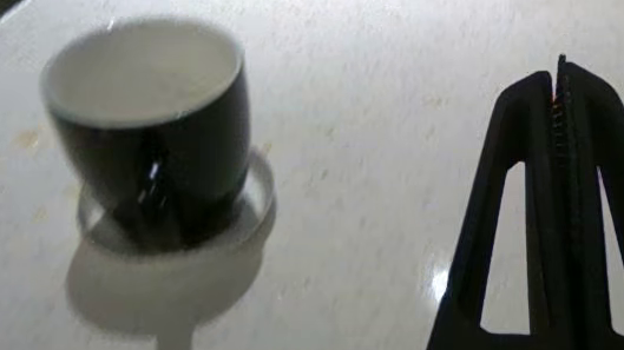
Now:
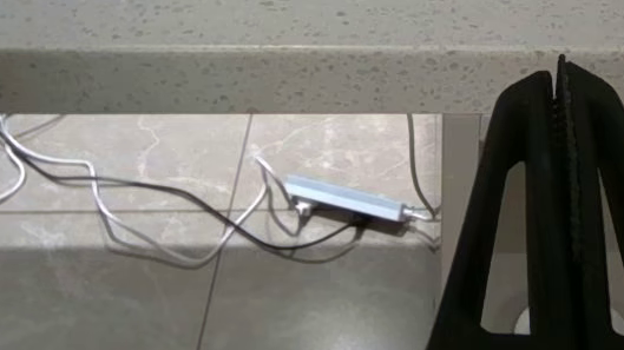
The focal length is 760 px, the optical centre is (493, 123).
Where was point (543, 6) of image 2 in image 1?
out of view
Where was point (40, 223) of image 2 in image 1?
out of view
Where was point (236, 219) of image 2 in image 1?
out of view
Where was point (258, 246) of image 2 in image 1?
out of view
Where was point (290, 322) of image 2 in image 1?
out of view
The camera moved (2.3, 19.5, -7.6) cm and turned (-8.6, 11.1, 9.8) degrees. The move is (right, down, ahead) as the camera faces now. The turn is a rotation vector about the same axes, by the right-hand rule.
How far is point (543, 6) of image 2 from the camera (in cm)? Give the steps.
Match in image 1: out of view, so can't triangulate
Estimated depth: about 33.0 cm
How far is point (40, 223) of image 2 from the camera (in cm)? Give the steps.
Match in image 1: out of view, so can't triangulate
Estimated depth: about 128.2 cm
